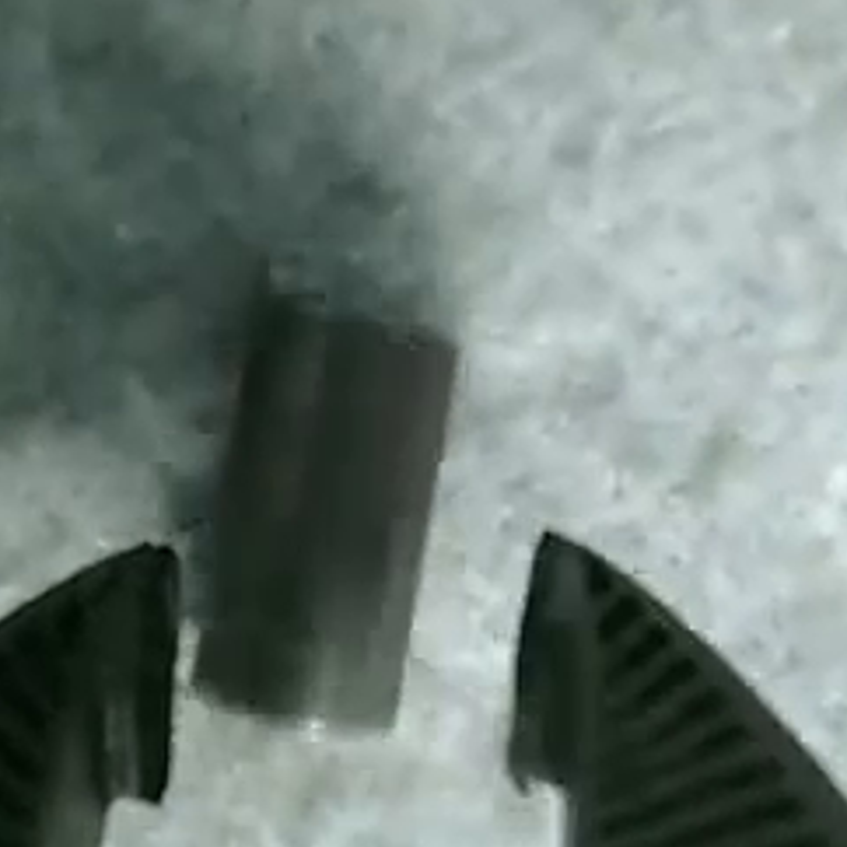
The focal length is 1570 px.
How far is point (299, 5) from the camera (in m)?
0.14
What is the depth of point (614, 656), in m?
0.11
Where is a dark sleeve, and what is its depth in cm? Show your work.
Position in the image: (327, 498)
Opposite edges: (282, 717), (353, 317)
Apparent size = √((353 − 282)² + (717 − 317)²) = 406 px
Actual size ≈ 3.3 cm
Depth = focal length × actual size ÷ apparent size = 1570 × 3.3 ÷ 406 = 12.8 cm
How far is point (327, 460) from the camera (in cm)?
13.0
